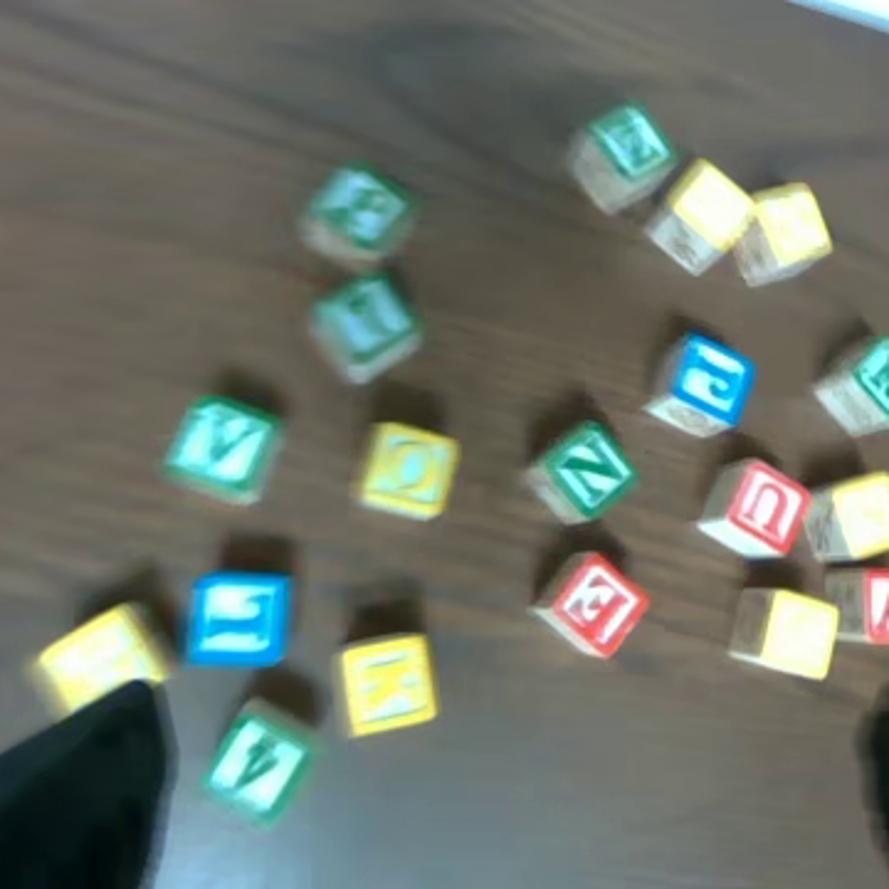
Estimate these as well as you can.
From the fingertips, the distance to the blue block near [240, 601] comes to 21 centimetres.
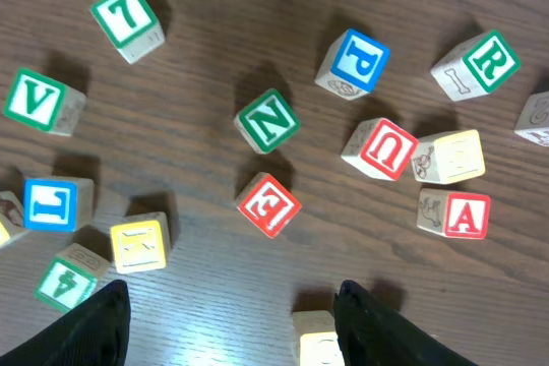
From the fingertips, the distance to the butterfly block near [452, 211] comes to 19 centimetres.
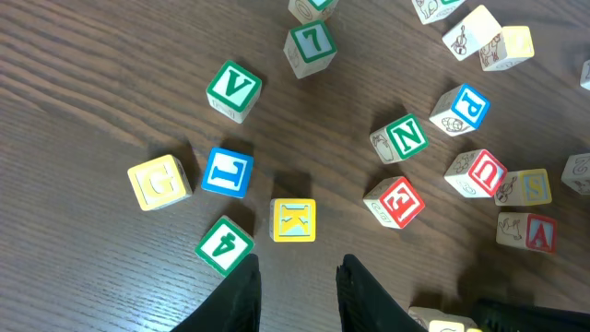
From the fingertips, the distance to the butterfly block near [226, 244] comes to 12 centimetres.
